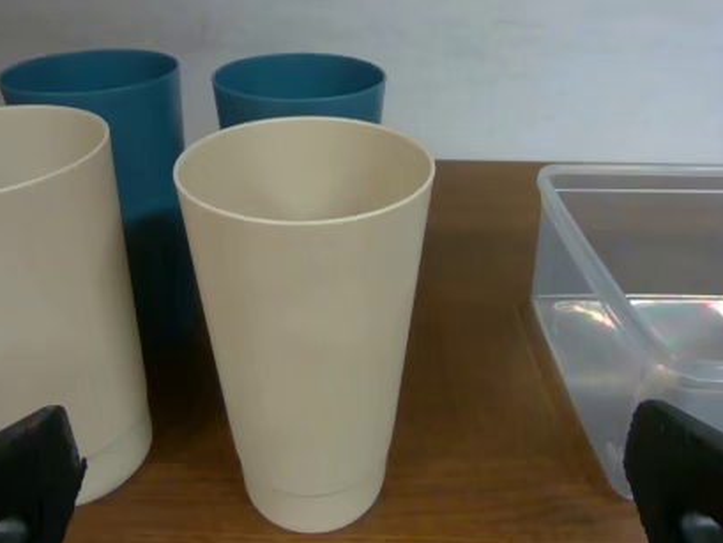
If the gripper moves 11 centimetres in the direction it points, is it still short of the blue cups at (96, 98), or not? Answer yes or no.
yes
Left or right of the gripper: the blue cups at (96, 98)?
left
